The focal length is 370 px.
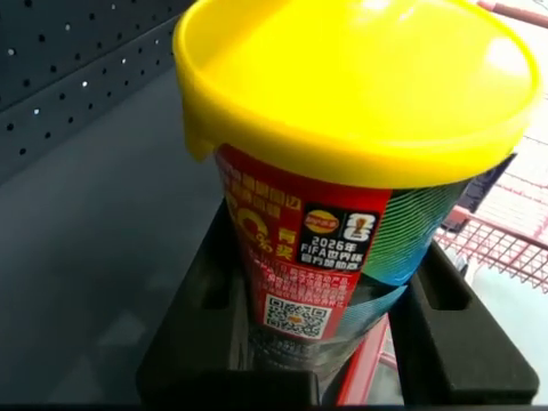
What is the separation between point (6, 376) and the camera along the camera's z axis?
200 mm

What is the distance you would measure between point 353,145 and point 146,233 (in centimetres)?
24.2

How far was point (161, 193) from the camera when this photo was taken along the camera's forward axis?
29.6 centimetres

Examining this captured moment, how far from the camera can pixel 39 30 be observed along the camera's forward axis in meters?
0.28

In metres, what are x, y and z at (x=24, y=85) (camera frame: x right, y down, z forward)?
(-0.185, -0.089, 0.283)

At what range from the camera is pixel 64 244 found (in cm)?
25.6

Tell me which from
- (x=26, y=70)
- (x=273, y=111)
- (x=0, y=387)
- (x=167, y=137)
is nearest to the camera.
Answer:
(x=273, y=111)

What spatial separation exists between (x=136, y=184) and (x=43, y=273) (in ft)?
0.30

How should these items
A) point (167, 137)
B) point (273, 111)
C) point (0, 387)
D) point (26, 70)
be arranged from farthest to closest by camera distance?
point (167, 137) → point (26, 70) → point (0, 387) → point (273, 111)

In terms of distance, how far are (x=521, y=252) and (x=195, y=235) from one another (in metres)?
0.62

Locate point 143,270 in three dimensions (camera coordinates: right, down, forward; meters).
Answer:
(-0.086, 0.043, 0.249)

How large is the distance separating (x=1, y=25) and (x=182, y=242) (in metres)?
0.18

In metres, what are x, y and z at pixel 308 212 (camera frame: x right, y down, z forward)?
(0.006, 0.001, 0.061)

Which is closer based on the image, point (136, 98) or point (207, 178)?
point (207, 178)

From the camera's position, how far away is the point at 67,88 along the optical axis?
31.5 centimetres

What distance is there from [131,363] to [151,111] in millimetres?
243

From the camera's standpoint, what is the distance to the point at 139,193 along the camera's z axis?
0.29 m

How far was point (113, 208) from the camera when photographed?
0.28 meters

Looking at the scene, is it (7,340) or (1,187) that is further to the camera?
(1,187)

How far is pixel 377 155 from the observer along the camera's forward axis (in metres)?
0.05

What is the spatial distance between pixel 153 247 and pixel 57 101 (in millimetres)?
155

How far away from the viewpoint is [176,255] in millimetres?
259

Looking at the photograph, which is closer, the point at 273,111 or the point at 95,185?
the point at 273,111
